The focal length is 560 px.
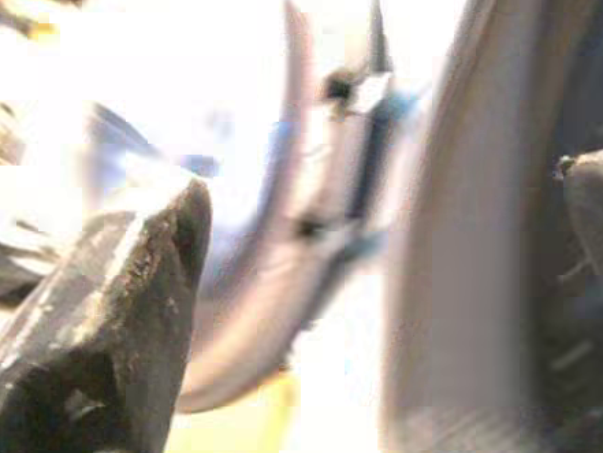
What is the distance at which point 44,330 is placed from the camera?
60mm

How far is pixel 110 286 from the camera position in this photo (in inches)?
2.52

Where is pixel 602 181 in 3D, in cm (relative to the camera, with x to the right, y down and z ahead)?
(5.0, -0.7, 8.7)

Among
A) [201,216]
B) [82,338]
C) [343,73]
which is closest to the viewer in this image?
[82,338]

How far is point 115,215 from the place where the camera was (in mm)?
76

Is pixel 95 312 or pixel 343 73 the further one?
pixel 343 73

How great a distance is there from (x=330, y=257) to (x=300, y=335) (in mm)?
48

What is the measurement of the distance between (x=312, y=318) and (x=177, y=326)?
0.796ft

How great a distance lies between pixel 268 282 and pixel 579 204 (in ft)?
0.765

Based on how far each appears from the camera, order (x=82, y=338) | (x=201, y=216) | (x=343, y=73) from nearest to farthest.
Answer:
(x=82, y=338) → (x=201, y=216) → (x=343, y=73)

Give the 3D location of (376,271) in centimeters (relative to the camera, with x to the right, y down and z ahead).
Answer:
(4.1, 2.4, 29.7)

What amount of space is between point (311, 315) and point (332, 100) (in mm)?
124

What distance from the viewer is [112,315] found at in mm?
63

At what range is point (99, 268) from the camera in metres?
0.067

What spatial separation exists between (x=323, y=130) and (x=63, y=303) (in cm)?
26.6

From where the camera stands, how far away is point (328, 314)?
0.312 meters

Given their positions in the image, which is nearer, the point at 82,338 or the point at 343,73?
the point at 82,338

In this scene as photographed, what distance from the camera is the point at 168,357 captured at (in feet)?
0.243

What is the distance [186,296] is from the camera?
0.261 feet

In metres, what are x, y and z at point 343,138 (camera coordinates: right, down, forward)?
(0.025, -0.050, 0.312)

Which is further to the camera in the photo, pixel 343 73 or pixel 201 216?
pixel 343 73

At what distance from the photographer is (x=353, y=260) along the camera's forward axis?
312mm

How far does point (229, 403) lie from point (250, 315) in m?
0.056
